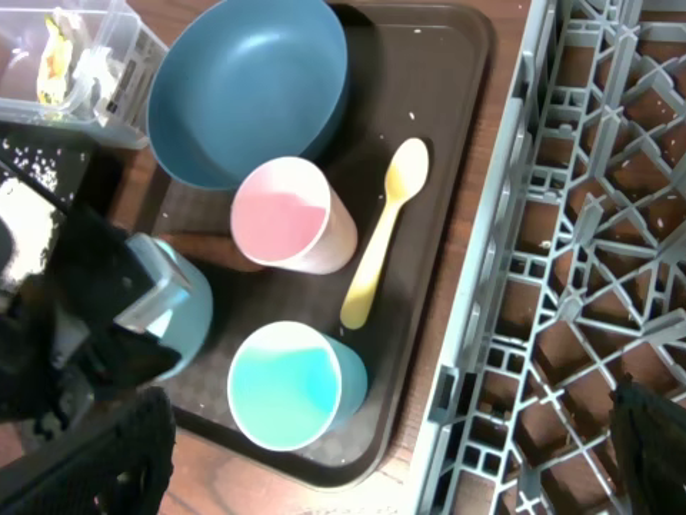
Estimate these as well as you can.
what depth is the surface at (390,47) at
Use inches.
16.6
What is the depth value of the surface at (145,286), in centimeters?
26.4
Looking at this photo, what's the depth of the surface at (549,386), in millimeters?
292
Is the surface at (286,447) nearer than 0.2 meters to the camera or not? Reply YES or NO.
NO
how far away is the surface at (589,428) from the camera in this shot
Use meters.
0.286
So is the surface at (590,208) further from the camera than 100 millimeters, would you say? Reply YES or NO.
YES
